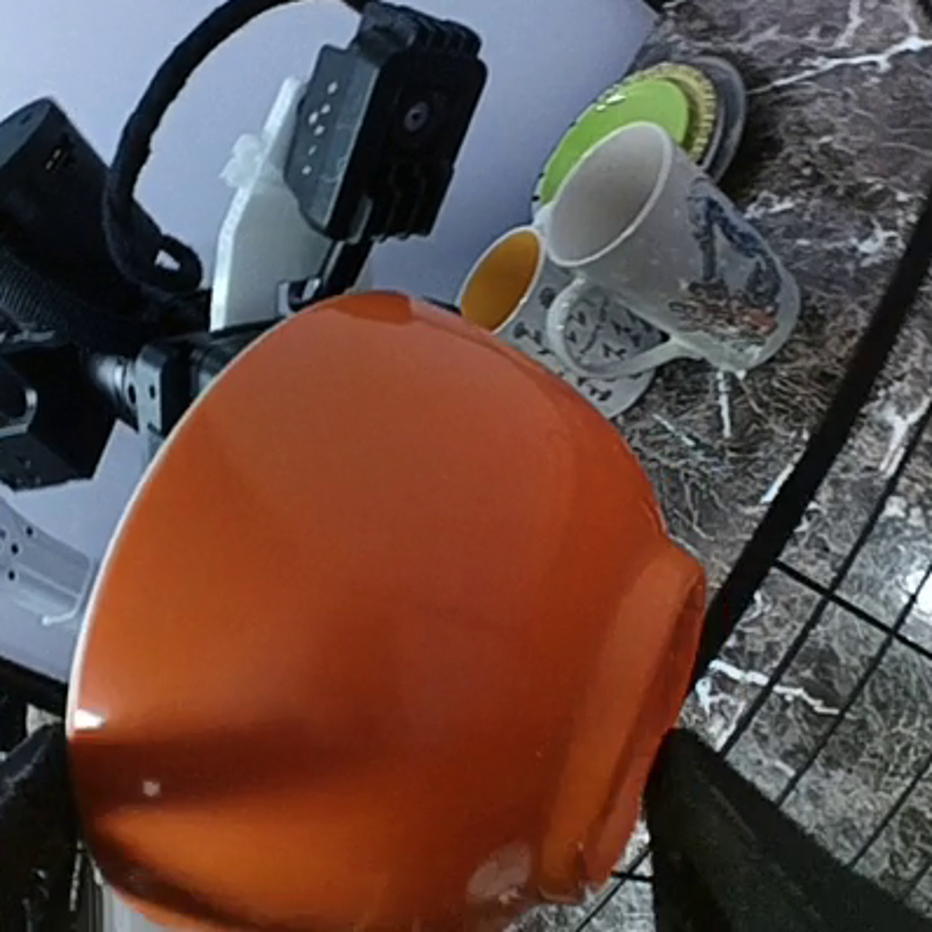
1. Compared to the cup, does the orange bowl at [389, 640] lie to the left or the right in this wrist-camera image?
Left.
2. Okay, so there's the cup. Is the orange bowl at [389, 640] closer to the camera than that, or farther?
Closer.
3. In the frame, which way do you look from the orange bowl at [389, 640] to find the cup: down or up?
Up.
